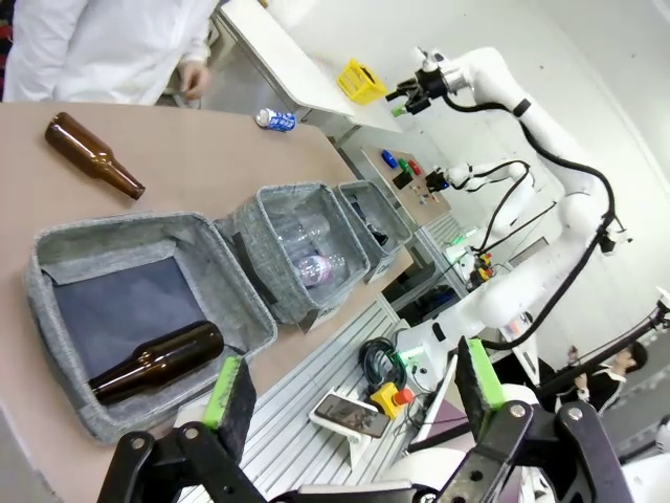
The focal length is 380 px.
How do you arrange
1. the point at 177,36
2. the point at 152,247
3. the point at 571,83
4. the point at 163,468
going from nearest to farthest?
the point at 163,468, the point at 152,247, the point at 177,36, the point at 571,83

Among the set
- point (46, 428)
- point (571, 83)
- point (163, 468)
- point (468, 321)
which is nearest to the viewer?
point (163, 468)

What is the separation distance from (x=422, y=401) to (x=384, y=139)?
9.318ft

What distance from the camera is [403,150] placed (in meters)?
3.409

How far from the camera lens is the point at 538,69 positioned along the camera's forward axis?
8.760ft

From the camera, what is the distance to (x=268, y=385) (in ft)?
1.816

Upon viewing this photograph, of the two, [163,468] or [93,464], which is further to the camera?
[93,464]

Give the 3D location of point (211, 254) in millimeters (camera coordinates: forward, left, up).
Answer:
(545, 183, 5)

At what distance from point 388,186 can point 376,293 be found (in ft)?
3.891

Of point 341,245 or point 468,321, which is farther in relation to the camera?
point 468,321

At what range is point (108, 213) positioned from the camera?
1.594 feet

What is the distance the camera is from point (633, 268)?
2.739 metres

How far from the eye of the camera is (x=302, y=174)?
0.989 m

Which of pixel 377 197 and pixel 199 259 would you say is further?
pixel 377 197

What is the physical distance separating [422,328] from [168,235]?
2.603 ft

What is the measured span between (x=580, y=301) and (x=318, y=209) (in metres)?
3.284

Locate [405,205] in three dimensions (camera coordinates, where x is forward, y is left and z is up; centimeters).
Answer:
(208.1, -39.4, 28.7)

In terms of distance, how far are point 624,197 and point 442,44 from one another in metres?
2.125

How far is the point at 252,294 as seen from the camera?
0.532 metres

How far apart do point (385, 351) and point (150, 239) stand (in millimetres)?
742

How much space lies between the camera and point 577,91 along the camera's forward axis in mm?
2570

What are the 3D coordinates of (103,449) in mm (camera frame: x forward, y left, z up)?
(320, 251, -207)

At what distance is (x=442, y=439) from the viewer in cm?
69.1
